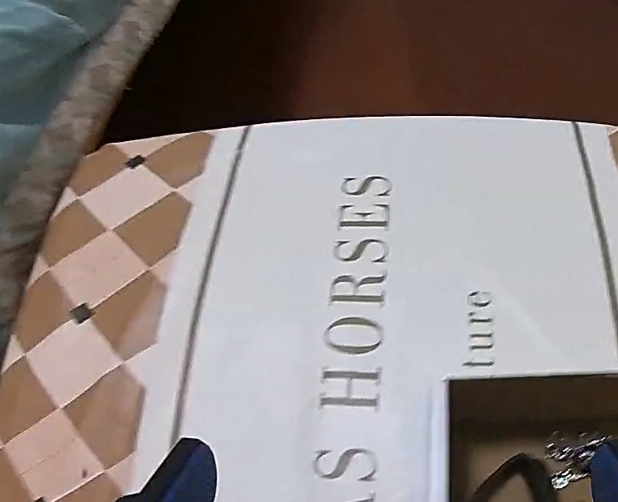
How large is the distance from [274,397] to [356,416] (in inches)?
1.66

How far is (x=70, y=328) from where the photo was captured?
28.3cm

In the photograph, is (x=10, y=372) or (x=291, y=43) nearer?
(x=10, y=372)

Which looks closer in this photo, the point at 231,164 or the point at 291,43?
the point at 231,164

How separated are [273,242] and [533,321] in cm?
15.0

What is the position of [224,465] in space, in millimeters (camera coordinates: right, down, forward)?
(-44, 101, 223)

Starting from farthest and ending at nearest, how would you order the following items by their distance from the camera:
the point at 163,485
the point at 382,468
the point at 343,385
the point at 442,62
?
the point at 442,62 > the point at 343,385 > the point at 382,468 > the point at 163,485

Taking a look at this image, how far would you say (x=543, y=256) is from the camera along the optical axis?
9.85 inches

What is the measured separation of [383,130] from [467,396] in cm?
20.2

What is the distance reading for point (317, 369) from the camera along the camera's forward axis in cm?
24.0

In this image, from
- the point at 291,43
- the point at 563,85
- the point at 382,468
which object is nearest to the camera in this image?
the point at 382,468

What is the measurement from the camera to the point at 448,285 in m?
0.252

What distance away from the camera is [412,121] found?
0.322 m

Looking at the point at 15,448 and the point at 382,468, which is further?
the point at 15,448

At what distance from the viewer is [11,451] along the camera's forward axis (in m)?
0.246

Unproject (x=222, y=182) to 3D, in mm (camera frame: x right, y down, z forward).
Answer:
(-57, -45, 321)

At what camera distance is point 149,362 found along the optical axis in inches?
10.25

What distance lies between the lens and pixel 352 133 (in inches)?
12.77

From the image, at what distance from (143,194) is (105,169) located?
53 millimetres

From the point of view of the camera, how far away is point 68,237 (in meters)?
0.323

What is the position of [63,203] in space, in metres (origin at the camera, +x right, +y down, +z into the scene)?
(-0.187, -0.039, 0.344)

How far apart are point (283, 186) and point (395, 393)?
147 millimetres

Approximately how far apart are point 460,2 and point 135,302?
1253 millimetres
